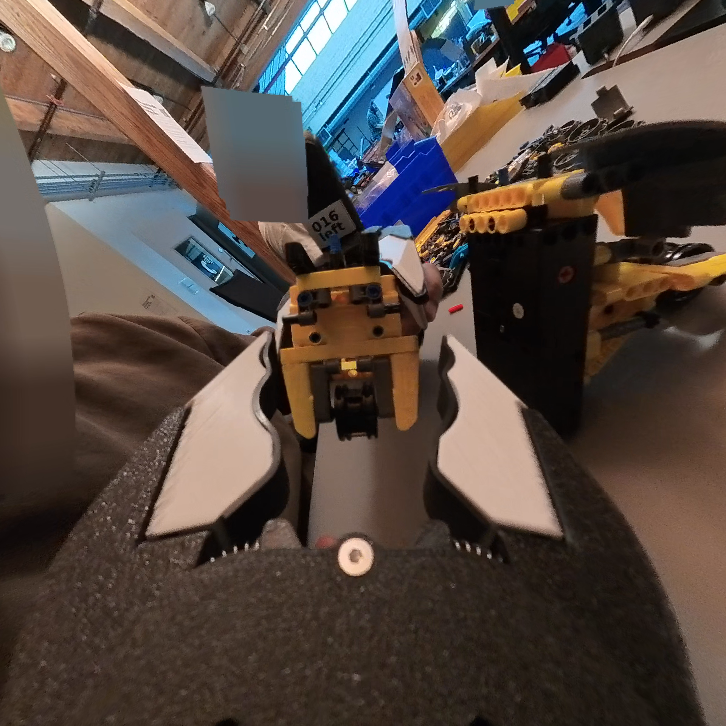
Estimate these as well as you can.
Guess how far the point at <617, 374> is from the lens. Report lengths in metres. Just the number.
0.167

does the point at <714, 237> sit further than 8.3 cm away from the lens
Yes

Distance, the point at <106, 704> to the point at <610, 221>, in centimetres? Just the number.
22.4

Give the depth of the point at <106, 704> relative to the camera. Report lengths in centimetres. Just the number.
3.8

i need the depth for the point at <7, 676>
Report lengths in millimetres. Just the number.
152

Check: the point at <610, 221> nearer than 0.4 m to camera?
Yes

